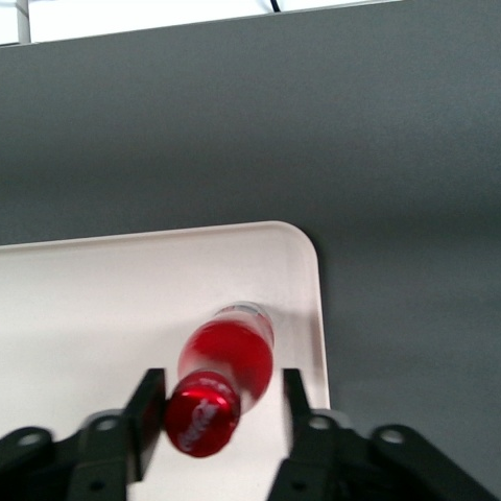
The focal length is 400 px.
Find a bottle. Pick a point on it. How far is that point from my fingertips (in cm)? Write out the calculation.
Where the fingertips would meet: at (218, 389), depth ~ 15.5 cm
Bottle: at (225, 360), depth ~ 18.3 cm
Forward = object depth - fingertip depth = 18.3 - 15.5 = 2.8 cm
Right of the fingertips ~ 0.1 cm
Down from the fingertips ~ -0.3 cm
Total distance = sqrt(forward**2 + right**2 + down**2) = sqrt(2.8**2 + 0.1**2 + (-0.3)**2) = 2.8 cm
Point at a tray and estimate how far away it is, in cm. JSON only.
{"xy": [31, 334], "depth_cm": 33.9}
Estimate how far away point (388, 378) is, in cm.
31.7
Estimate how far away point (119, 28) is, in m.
0.353
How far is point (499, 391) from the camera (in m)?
0.311
